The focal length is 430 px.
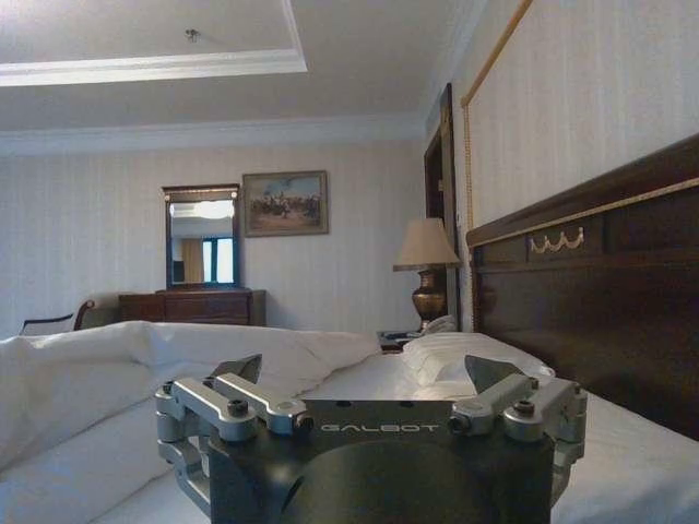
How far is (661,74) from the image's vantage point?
87.3cm

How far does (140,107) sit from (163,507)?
141.80 inches

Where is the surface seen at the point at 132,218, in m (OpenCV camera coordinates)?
(-1.981, -0.430, 3.989)

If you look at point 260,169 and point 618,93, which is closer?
point 618,93

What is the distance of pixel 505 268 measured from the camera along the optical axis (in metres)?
1.714

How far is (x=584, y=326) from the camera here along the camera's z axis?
3.661 ft

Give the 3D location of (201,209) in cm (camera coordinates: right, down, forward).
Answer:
(-131.8, -51.4, 394.5)

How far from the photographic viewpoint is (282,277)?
154.74 inches

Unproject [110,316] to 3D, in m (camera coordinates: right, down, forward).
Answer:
(-1.927, 0.423, 3.512)

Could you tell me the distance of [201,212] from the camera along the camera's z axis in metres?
3.945

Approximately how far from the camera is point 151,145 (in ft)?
13.146

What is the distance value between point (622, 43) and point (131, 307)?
3591 mm

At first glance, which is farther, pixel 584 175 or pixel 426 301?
pixel 426 301

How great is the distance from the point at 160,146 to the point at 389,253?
93.14 inches

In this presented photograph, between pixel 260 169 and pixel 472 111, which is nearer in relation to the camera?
pixel 472 111

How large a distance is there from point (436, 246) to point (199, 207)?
7.819 ft

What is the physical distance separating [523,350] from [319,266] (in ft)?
8.365

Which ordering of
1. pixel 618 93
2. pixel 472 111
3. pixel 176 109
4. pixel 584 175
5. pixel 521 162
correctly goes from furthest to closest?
pixel 176 109 → pixel 472 111 → pixel 521 162 → pixel 584 175 → pixel 618 93

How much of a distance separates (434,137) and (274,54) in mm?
1381

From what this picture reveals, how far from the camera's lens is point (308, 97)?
350.1 cm

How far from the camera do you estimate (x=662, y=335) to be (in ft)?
2.707

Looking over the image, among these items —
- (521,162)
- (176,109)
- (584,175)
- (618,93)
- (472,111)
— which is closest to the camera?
(618,93)

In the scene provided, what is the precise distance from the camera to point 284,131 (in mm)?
3972
